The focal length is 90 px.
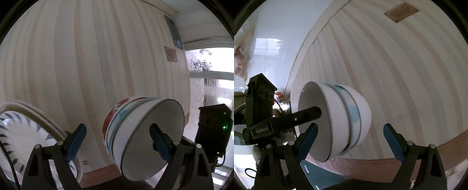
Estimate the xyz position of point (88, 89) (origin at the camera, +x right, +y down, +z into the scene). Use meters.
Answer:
(-0.054, -0.017, 0.154)

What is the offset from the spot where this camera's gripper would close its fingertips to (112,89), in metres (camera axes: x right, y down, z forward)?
(-0.012, -0.055, 0.044)

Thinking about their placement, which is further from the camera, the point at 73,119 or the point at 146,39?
the point at 146,39

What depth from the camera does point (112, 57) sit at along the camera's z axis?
0.544ft

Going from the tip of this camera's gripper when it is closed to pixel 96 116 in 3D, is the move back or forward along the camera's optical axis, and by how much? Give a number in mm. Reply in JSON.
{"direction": "forward", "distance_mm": 37}

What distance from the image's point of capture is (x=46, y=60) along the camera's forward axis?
110 mm

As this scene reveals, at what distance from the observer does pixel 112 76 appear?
0.563ft

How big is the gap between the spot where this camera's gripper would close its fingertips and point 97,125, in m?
0.059

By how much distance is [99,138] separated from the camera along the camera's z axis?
0.576 feet

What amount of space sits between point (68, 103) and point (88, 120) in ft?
0.167

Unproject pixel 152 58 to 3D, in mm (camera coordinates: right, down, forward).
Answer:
(94, -110, 214)

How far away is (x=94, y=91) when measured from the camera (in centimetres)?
16.0

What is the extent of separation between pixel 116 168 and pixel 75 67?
10.67 inches

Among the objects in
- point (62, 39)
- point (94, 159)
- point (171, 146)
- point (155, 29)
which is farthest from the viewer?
point (155, 29)

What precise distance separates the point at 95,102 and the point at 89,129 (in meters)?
0.056

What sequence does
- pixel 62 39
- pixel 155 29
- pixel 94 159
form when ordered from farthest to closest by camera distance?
pixel 155 29 > pixel 94 159 > pixel 62 39

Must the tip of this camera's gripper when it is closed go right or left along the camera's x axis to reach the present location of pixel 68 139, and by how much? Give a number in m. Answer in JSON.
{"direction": "left", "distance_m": 0.050}

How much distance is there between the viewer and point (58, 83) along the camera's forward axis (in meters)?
0.129

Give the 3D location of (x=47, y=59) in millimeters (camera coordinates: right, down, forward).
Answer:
(-126, -71, 110)

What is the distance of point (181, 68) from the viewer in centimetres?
30.0

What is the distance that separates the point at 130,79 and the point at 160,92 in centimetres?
10.9

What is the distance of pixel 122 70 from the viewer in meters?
0.179

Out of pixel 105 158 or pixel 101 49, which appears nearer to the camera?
pixel 101 49

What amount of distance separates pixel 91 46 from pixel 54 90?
0.103 meters

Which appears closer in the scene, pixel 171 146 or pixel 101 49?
pixel 171 146

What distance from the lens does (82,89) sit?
0.492 ft

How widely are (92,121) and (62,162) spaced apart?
0.399ft
